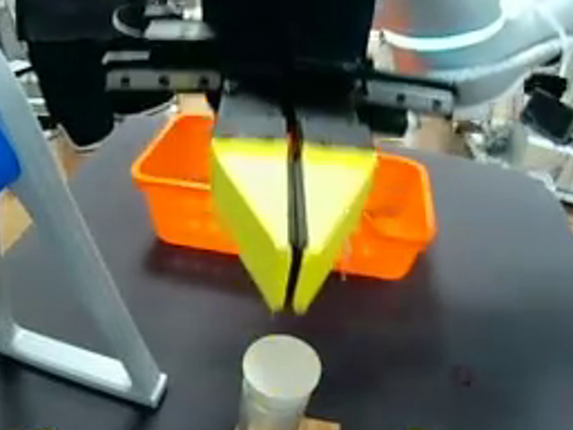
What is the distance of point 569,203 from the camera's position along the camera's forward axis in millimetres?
2134

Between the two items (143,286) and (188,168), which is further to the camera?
(188,168)

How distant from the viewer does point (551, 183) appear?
2.008 m

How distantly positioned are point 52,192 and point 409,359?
31.8cm

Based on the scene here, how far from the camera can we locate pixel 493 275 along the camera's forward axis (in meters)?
0.495

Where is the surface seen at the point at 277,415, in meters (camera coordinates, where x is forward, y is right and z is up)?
(0.126, -0.002, -0.057)

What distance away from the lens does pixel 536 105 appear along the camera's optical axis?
2.014 metres

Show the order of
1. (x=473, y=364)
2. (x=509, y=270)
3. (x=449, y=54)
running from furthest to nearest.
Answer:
(x=509, y=270)
(x=473, y=364)
(x=449, y=54)

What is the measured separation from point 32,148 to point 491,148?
235.6 cm

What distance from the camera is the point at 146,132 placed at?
69.1 cm

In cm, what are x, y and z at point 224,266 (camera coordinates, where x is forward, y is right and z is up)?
(47.0, -6.2, -5.1)

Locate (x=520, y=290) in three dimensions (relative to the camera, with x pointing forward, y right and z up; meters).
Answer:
(0.479, 0.263, -0.077)

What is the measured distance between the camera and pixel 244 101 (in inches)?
6.27

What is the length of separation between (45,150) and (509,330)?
433mm

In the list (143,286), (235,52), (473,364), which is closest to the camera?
(235,52)

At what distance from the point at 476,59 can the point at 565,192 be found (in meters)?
2.118

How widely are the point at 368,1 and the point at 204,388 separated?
30.5cm

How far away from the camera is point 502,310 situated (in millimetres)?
452

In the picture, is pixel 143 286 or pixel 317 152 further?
pixel 143 286

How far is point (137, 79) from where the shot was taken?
17.0 centimetres

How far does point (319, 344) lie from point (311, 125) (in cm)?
28.6

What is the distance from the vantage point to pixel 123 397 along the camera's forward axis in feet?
1.109

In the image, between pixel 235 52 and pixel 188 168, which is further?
pixel 188 168
